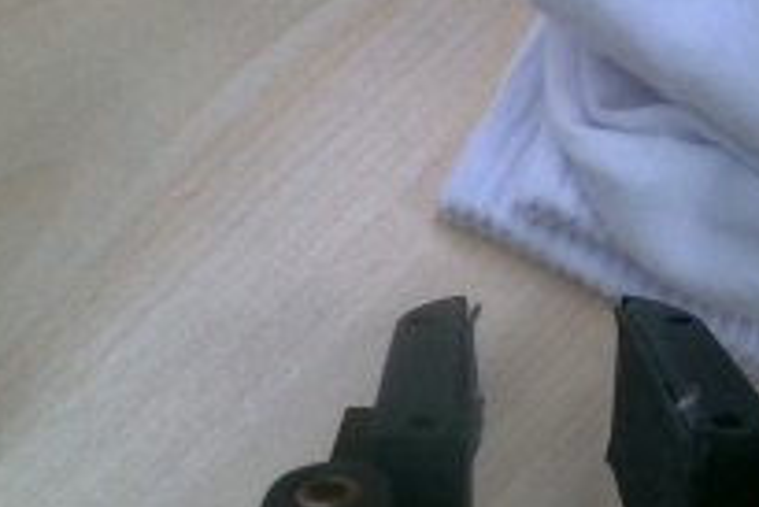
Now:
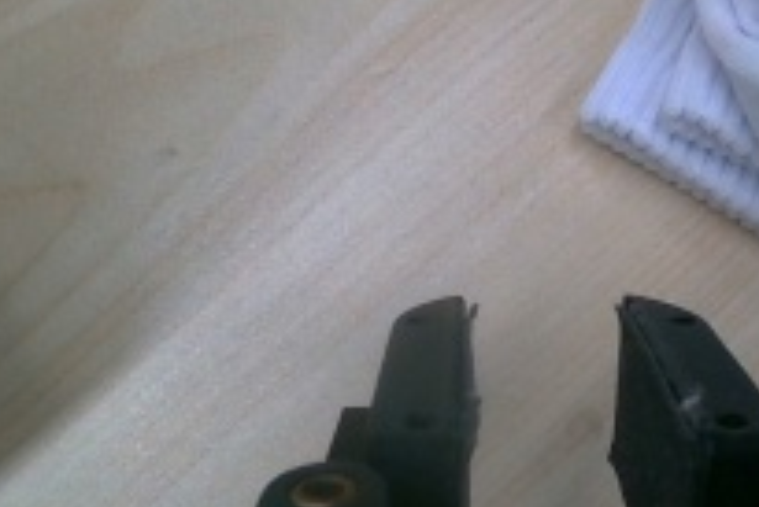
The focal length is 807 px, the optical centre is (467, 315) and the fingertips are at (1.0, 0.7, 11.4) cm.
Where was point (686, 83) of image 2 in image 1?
[539, 171]
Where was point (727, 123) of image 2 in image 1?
[583, 212]
